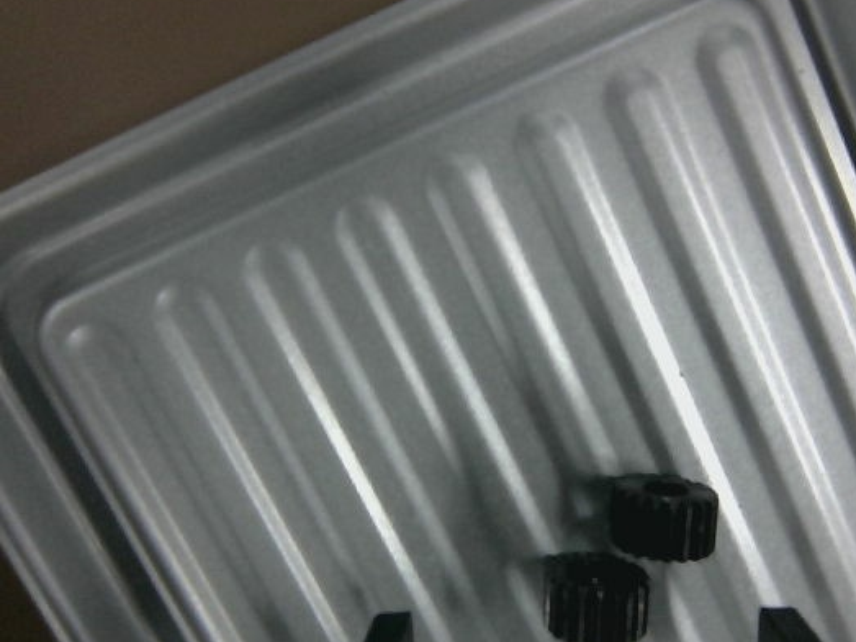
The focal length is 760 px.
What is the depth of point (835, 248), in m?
0.164
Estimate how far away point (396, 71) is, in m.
0.153
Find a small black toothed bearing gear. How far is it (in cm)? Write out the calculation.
Position in the image: (663, 515)
Opposite edges: (609, 518), (716, 518)
Span in pixels = 716 − 609 = 107 px
True span ≈ 2.1 cm
Distance = focal length × true span ÷ span in pixels = 760 × 2.1 ÷ 107 = 14.9 cm
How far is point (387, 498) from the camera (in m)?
0.165
